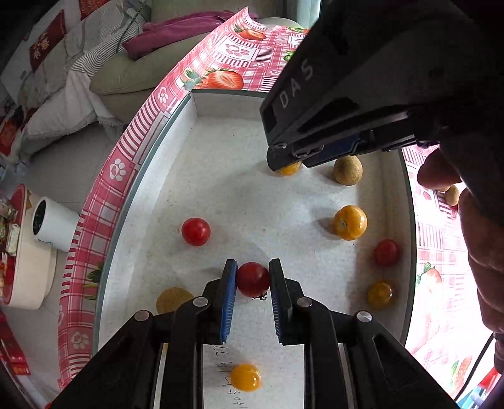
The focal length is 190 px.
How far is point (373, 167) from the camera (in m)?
0.162
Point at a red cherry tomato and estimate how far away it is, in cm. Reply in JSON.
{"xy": [195, 227], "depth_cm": 12.4}
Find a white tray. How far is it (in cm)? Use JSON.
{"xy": [205, 168], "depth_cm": 16.2}
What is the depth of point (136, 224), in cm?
13.1
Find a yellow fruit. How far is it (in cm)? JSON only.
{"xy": [347, 170], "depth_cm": 13.6}
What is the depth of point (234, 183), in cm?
15.5
